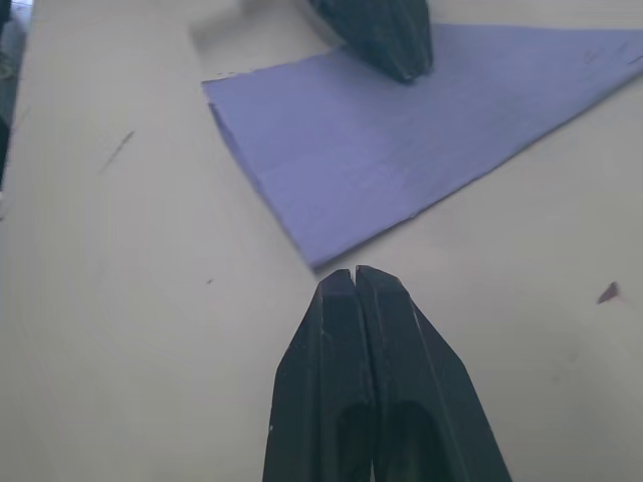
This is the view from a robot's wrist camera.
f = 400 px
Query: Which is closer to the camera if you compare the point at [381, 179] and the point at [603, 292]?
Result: The point at [603, 292].
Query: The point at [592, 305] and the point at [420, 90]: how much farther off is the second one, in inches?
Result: 1.5 in.
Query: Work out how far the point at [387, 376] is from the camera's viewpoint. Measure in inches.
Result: 2.4 in.
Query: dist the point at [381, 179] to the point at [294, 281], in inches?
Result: 1.6 in.
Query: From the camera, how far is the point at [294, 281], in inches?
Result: 4.1 in.
